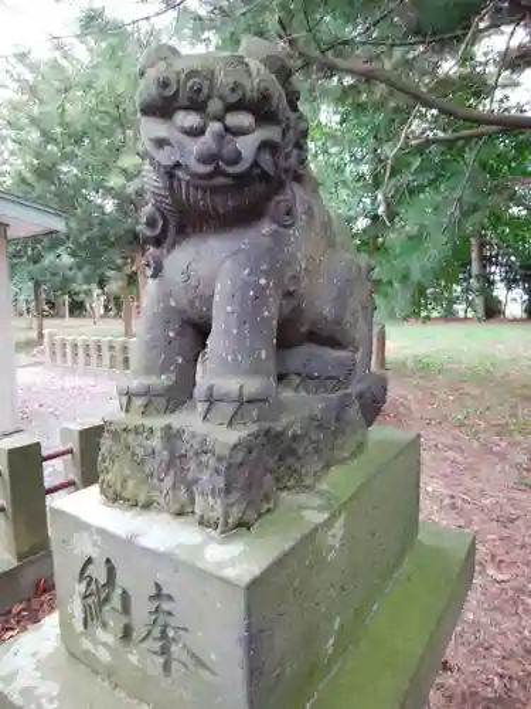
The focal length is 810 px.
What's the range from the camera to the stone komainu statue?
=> Somewhere near 1.53 metres.
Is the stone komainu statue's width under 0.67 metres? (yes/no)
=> Yes.
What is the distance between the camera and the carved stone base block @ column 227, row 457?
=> I'd estimate 1.43 metres.
